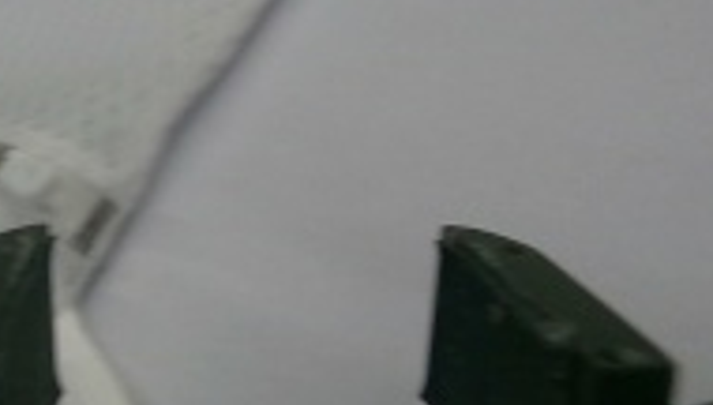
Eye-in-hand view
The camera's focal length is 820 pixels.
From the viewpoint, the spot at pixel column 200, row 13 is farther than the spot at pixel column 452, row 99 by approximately 42 mm.
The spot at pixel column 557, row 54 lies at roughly 218 mm from the camera.
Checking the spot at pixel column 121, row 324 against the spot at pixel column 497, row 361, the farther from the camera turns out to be the spot at pixel column 121, row 324.
